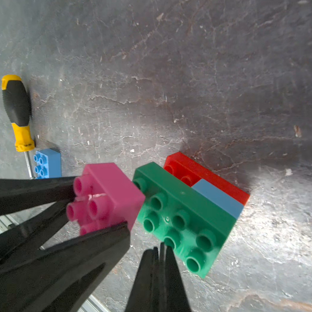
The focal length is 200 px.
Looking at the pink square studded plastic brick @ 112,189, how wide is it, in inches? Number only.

1.4

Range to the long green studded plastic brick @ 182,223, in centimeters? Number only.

11.3

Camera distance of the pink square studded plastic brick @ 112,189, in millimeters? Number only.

102

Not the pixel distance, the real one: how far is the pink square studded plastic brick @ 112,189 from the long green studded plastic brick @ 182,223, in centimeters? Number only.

4.4

